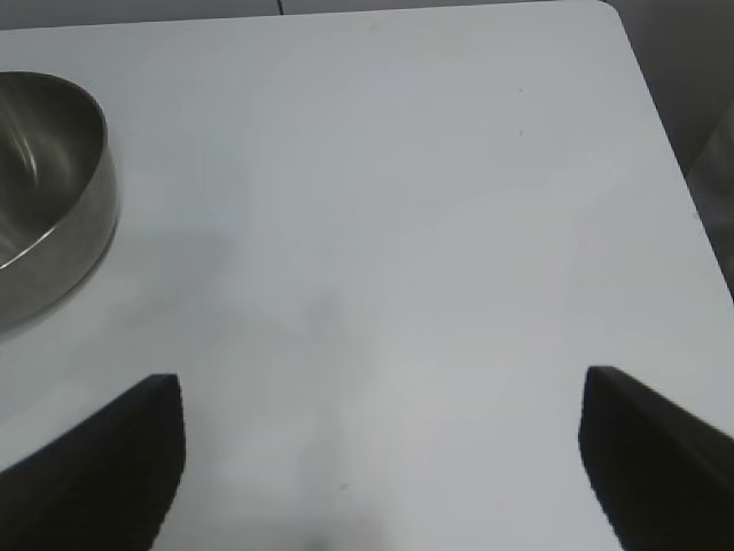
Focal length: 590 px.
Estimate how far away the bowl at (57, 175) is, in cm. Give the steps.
Real size ≈ 15.5 cm
Edge pixels: (59, 78), (59, 299)
Size in pixels = 299 − 78 = 221 px
Distance = focal length × real size / size in pixels = 590 × 15.5 / 221 = 41.4 cm
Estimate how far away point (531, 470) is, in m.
0.312
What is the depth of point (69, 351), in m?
0.367
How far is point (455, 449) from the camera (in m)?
0.321
